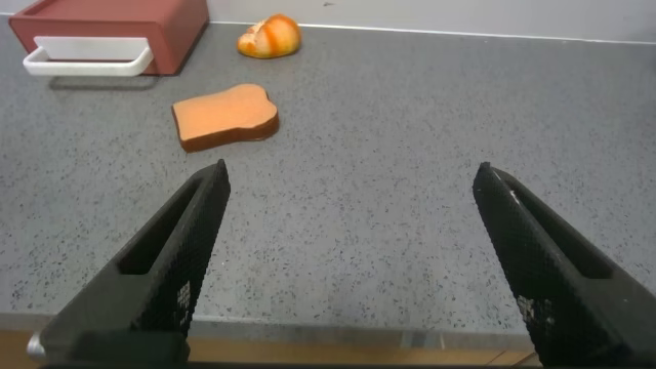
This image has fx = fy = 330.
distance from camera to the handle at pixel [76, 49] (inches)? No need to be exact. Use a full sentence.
The handle at pixel [76, 49] is at a depth of 18 in.
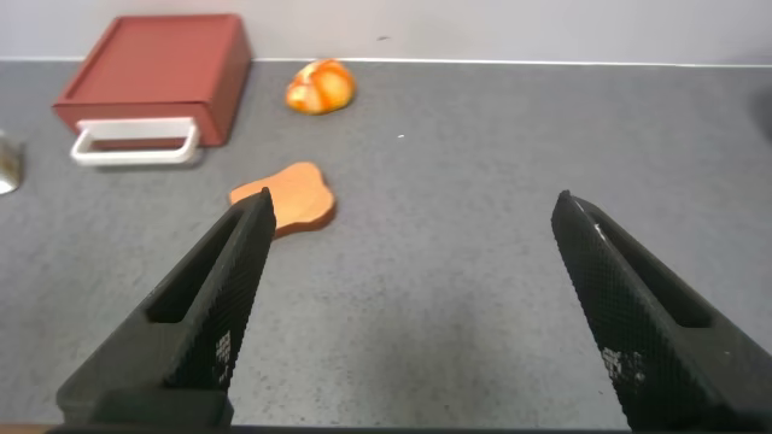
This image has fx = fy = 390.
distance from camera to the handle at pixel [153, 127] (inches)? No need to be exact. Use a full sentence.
The handle at pixel [153, 127] is at a depth of 20 in.
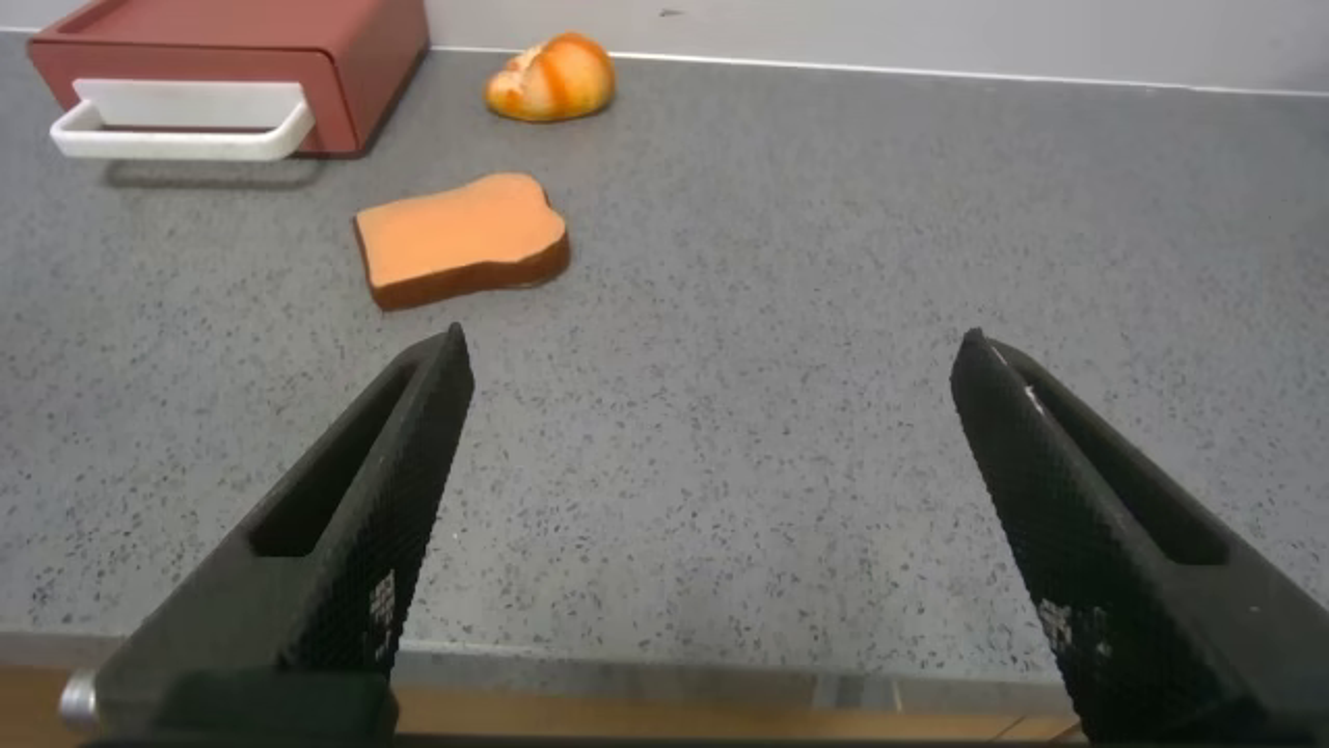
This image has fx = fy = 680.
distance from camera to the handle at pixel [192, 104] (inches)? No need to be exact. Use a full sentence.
The handle at pixel [192, 104] is at a depth of 18 in.
